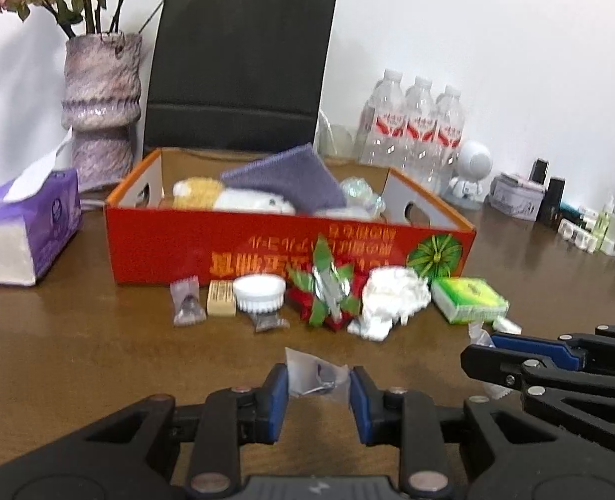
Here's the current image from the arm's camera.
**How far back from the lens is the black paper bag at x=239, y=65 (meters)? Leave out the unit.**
0.489

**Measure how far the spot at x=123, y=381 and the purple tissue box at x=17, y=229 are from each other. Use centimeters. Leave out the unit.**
16.8

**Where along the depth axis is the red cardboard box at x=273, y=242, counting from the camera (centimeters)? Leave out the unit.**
29.8

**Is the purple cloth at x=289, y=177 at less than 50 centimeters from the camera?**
yep

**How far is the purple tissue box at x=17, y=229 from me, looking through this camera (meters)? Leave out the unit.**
0.242

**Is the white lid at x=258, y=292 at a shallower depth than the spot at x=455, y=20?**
yep

